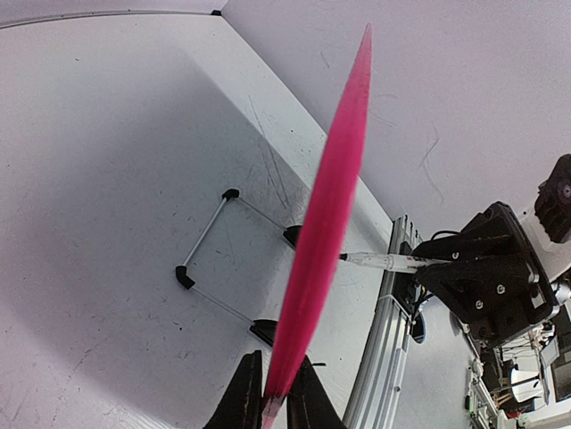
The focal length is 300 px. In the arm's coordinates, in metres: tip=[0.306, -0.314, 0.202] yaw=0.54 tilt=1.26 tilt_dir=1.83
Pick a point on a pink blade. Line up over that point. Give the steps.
Pink blade: at (327, 214)
Going straight down, the gripper lands at: (127, 383)
Offset right in the picture ≈ -0.044 m, ignoring height (the point only appears right of the landing spot because of the viewpoint)
Offset up in the picture ≈ 0.004 m
Picture right, in the arm's axes = (cos(yaw), sin(yaw)) = (cos(0.54), sin(0.54)) = (0.858, 0.514)
Picture up, in the arm's axes = (-sin(yaw), cos(yaw)) = (-0.514, 0.858)
Move = offset right × picture right + offset up × picture up = -0.044 × (0.858, 0.514) + 0.004 × (-0.514, 0.858) = (-0.040, -0.019) m
Goal = tip + move = (0.306, -0.314) + (-0.040, -0.019) = (0.266, -0.333) m
Distance to move = √((-0.040)² + (-0.019)²) = 0.044 m
Lined up before moving (within 0.02 m)? 0.044 ≥ 0.02, so no
